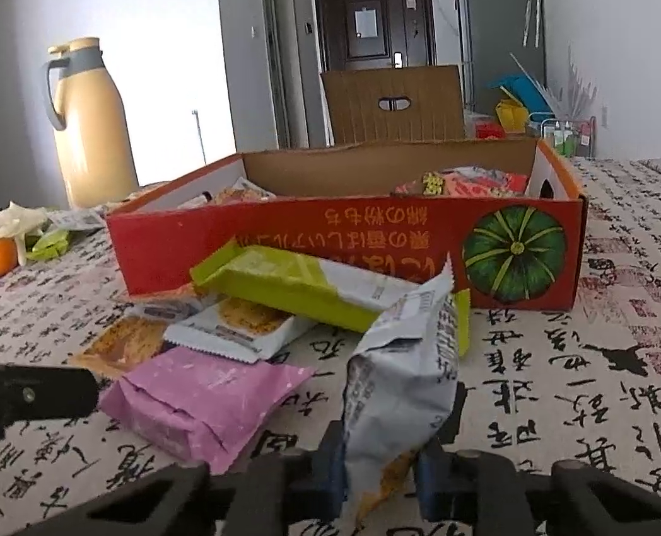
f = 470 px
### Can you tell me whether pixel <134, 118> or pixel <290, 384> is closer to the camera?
Pixel <290, 384>

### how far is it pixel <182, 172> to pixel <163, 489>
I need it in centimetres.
314.3 centimetres

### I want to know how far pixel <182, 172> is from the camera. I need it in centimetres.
299.0 centimetres

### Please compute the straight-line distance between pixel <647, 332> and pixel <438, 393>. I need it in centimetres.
18.6 centimetres

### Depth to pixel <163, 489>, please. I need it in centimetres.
7.6 centimetres

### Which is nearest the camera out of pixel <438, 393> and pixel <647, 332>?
Pixel <438, 393>

